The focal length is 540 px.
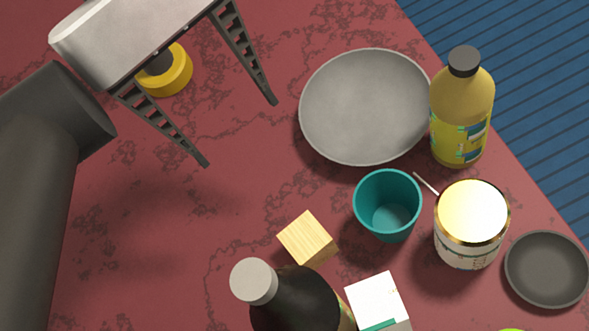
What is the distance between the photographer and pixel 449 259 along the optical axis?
0.601 metres

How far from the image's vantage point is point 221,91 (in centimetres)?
81.2

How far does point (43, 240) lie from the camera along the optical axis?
31.8 cm

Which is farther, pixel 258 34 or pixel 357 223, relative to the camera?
pixel 258 34

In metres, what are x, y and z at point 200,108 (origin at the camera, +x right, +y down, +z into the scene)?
(-0.141, -0.086, 0.808)

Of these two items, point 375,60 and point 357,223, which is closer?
point 357,223

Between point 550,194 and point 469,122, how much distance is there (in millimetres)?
1002

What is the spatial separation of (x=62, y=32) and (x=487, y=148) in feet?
1.656

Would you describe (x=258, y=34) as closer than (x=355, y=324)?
No

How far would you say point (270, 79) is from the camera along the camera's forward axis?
80.0cm

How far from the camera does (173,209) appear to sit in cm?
74.8

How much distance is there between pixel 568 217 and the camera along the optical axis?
54.89 inches

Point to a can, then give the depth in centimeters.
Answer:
(470,223), 53.5 centimeters

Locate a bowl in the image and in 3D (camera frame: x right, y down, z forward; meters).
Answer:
[365, 107], at (0.098, -0.080, 0.738)

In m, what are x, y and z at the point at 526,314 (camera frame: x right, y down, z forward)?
(0.255, 0.164, 0.590)

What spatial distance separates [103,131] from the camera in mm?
429

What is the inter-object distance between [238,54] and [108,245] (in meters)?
0.387

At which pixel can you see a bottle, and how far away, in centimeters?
(460, 109), 55.2 centimeters

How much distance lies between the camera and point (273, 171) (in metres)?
0.736

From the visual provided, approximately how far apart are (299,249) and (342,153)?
0.491 ft
